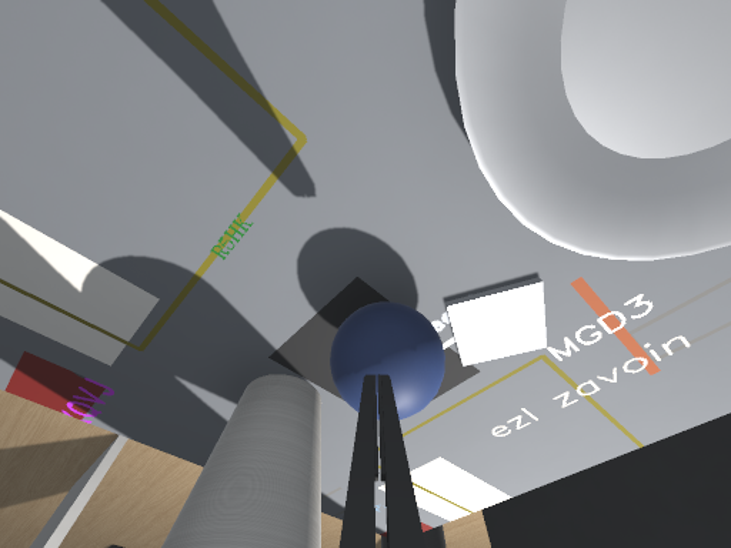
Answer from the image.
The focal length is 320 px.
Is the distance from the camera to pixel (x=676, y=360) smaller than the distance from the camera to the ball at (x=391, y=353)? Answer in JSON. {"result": false}
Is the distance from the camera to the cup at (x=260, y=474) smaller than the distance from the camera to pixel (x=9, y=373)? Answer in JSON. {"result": true}
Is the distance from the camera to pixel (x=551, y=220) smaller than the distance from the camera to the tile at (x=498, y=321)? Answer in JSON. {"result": true}
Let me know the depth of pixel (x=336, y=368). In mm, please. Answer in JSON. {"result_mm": 159}
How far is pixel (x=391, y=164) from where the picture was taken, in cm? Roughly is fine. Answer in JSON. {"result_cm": 15}
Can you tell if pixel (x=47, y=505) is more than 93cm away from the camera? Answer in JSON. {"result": true}
